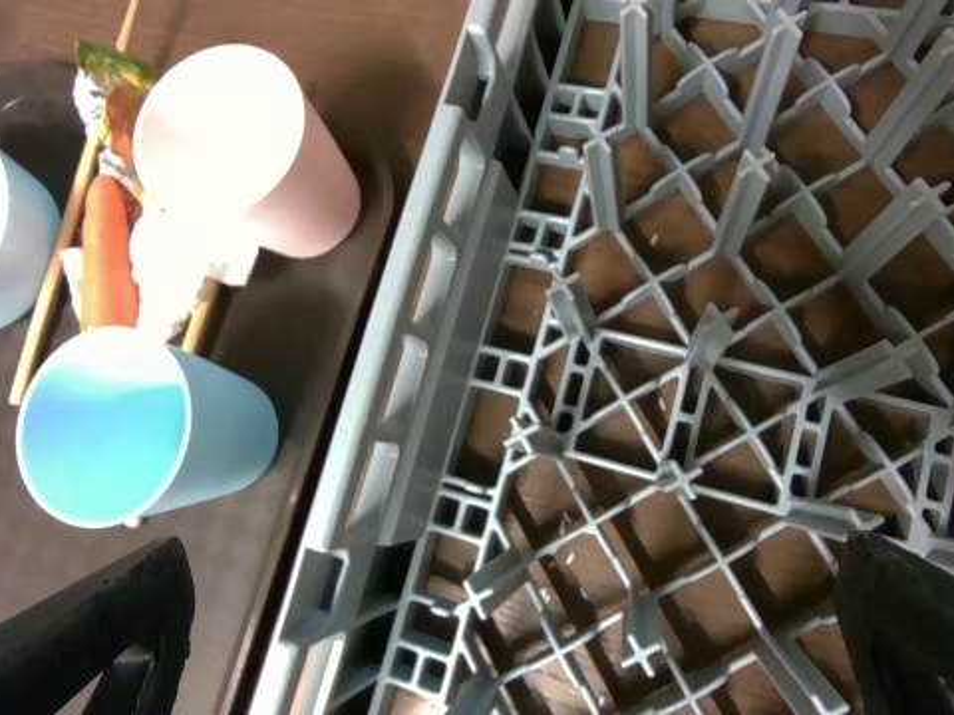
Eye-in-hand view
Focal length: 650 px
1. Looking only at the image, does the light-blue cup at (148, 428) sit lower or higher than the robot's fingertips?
higher
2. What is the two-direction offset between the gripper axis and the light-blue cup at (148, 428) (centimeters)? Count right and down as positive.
-17.2, 8.2
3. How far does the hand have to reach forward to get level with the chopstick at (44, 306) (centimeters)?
25.1
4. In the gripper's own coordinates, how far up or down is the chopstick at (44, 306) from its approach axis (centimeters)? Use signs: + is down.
4.9
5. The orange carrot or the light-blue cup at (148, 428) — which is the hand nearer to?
light-blue cup
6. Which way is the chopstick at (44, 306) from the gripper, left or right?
left
